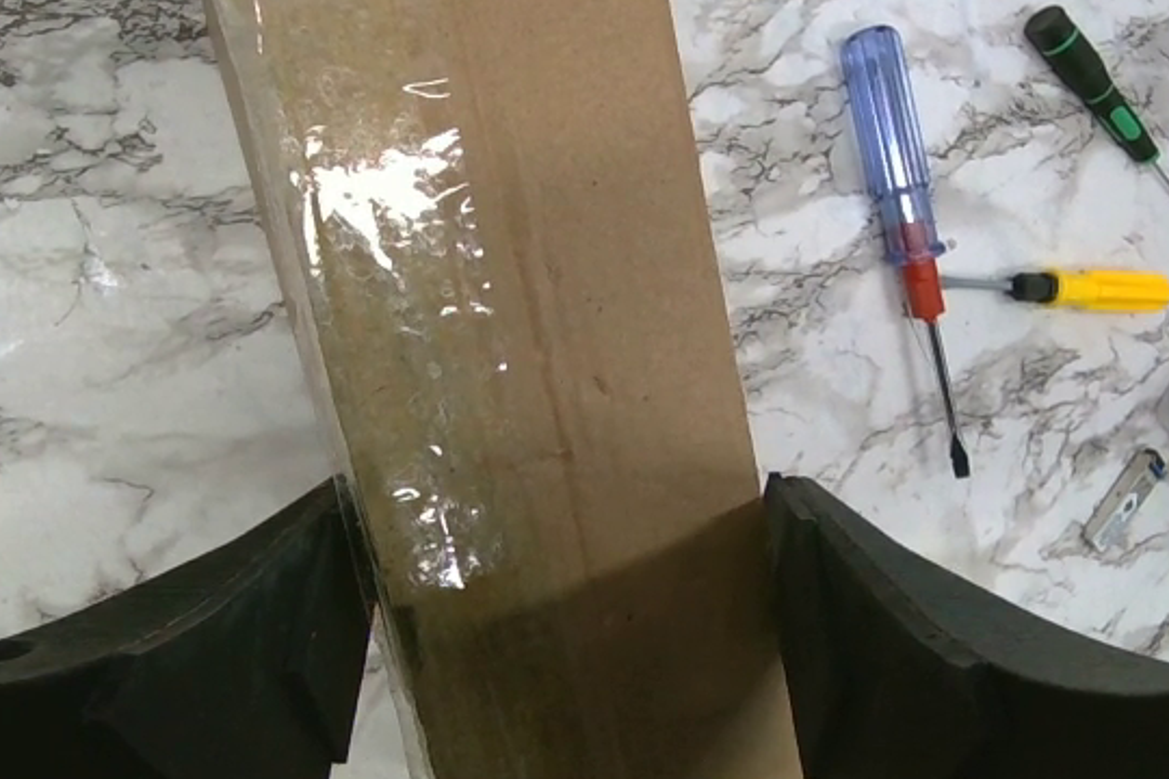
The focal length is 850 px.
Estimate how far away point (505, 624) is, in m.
0.12
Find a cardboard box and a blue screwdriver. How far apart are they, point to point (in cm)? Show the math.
Cardboard box: at (447, 42), depth ≈ 11.4 cm
Blue screwdriver: at (871, 55), depth ≈ 34.0 cm
Difference across the image ≈ 15.3 cm
Depth difference = 34.0 - 11.4 = 22.6 cm
Total distance = √(difference across the image² + depth difference²) = √(15.3² + 22.6²) = 27.3 cm
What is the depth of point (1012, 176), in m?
0.39
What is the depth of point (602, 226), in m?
0.12
